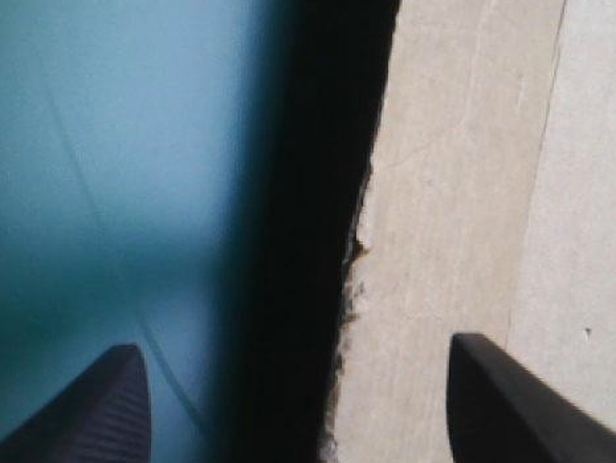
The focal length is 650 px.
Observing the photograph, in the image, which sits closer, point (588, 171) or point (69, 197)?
point (69, 197)

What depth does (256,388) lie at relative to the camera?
183 mm

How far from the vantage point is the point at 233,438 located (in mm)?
182

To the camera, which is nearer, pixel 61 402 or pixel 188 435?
pixel 61 402

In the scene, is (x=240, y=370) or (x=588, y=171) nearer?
(x=240, y=370)

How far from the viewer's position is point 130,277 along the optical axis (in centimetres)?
16.3

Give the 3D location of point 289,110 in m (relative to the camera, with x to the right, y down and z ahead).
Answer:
(-0.005, -0.033, 0.178)

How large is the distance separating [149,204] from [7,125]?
3.7 centimetres

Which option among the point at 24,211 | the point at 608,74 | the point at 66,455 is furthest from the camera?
the point at 608,74

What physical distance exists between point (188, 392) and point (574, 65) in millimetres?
176

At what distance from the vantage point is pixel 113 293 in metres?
0.161

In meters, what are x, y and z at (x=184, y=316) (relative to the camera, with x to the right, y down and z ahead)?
(-0.032, 0.022, 0.172)

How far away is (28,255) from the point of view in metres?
0.150

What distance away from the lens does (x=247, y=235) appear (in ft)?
0.580

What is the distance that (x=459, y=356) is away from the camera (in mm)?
111

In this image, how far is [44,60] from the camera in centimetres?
14.5

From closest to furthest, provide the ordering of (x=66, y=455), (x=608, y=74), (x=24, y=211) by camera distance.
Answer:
(x=66, y=455)
(x=24, y=211)
(x=608, y=74)

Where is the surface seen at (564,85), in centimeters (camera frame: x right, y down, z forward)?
(9.2, -5.3, 23.8)

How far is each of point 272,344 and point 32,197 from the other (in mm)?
75

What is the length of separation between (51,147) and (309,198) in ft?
0.229

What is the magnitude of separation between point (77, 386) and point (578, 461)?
0.227 ft

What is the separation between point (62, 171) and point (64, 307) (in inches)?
1.27

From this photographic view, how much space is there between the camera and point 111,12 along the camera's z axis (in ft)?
0.498
